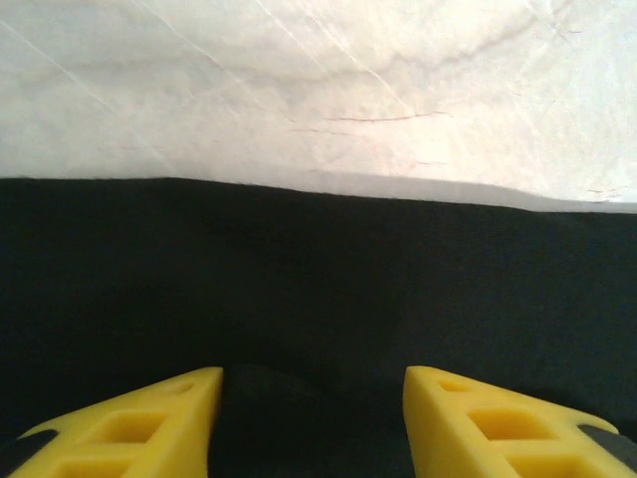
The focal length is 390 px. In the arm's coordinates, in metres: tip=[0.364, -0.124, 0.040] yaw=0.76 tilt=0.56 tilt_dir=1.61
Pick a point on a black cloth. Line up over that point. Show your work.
Black cloth: at (137, 283)
Spot straight below the gripper: (293, 365)
Offset right in the image ≈ -0.038 m
Offset up in the image ≈ 0.025 m
Image right, in the arm's axes = (cos(yaw), sin(yaw)) = (cos(0.76), sin(0.76)) = (0.725, 0.689)
Image up, in the arm's axes = (-sin(yaw), cos(yaw)) = (-0.689, 0.725)
Move = offset right × image right + offset up × image up = -0.038 × (0.725, 0.689) + 0.025 × (-0.689, 0.725) = (-0.045, -0.008) m
New position = tip + move = (0.364, -0.124) + (-0.045, -0.008) = (0.319, -0.132) m
Length of the move = √((-0.045)² + (-0.008)²) = 0.046 m
Lined up already (within 0.02 m)? 0.046 ≥ 0.02, so no
